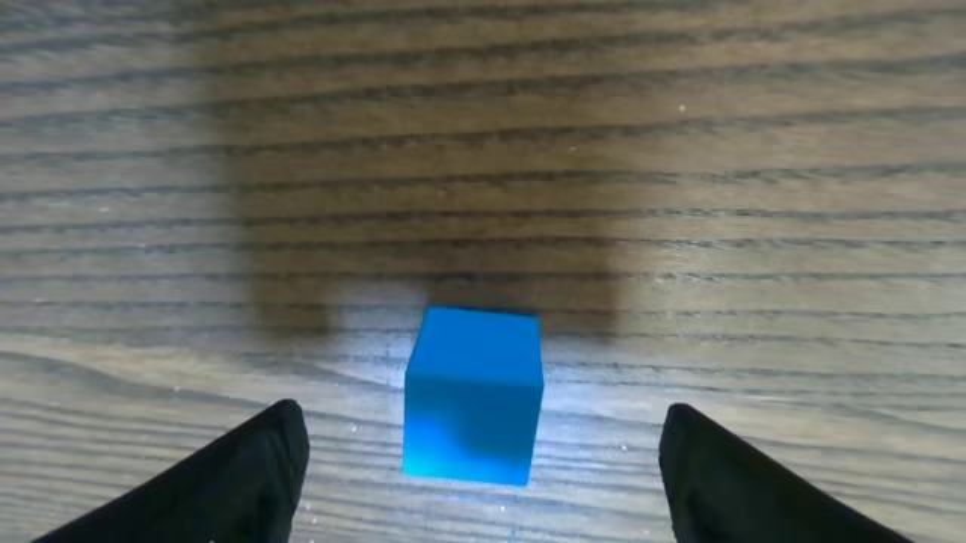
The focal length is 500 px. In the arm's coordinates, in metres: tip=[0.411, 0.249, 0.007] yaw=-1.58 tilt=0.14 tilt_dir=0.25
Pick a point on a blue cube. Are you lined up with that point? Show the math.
Blue cube: pixel (473, 394)
Going straight down, the gripper lands at: (482, 428)
Error right in the picture ≈ -0.002 m
Error up in the picture ≈ 0.010 m
Picture right, in the arm's axes = (cos(yaw), sin(yaw)) = (cos(-1.58), sin(-1.58)) = (-0.009, -1.000)
Picture up, in the arm's axes = (-sin(yaw), cos(yaw)) = (1.000, -0.009)
Move = error right × picture right + error up × picture up = -0.002 × (-0.009, -1.000) + 0.010 × (1.000, -0.009) = (0.010, 0.002) m
Target = tip + move = (0.411, 0.249) + (0.010, 0.002) = (0.421, 0.251) m
Length of the move = √(0.010² + 0.002²) = 0.010 m
Lined up (within 0.02 m)? 0.010 < 0.02, so yes
